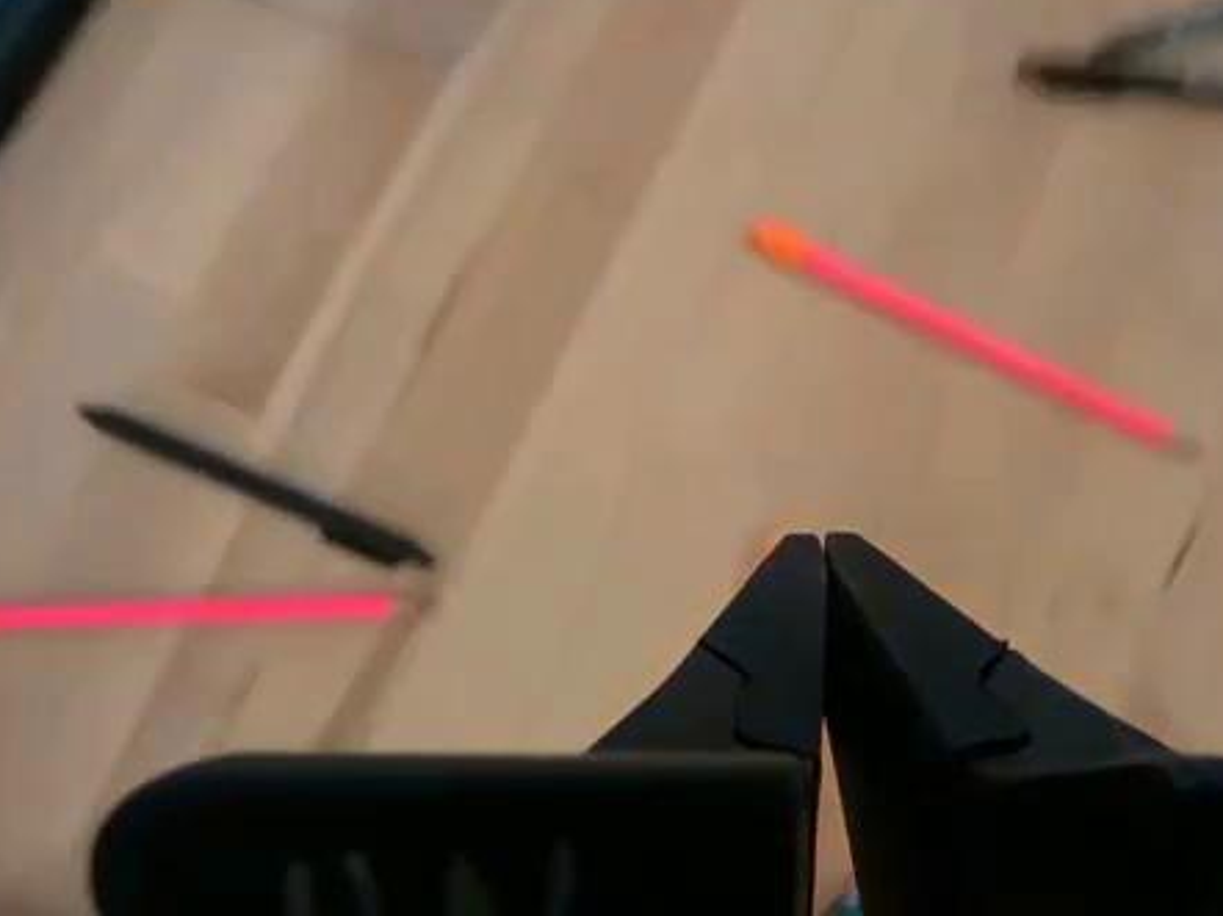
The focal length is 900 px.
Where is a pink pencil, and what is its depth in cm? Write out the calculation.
Location: (781, 242)
Endpoints: (753, 229), (1196, 450)
Apparent size = √((1196 − 753)² + (450 − 229)²) = 495 px
Real size ≈ 18.8 cm
Depth = focal length × real size / apparent size = 900 × 18.8 / 495 = 34.2 cm
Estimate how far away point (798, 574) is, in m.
0.091
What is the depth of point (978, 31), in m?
0.367
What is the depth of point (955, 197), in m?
0.354
